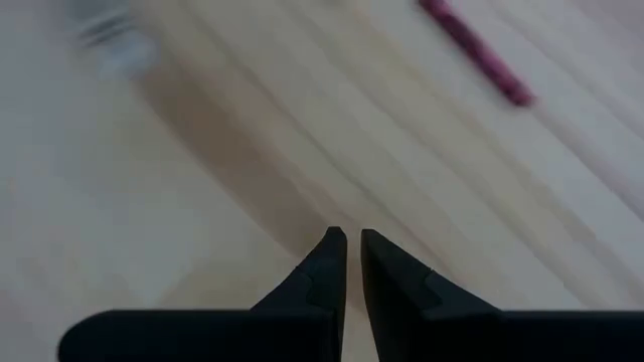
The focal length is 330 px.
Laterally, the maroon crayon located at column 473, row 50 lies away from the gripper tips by 0.065 m right.
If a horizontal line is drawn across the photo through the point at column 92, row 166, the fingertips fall below it.
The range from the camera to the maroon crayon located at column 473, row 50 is 0.167 m.
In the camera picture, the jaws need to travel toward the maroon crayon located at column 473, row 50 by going up.
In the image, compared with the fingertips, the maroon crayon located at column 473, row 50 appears higher.
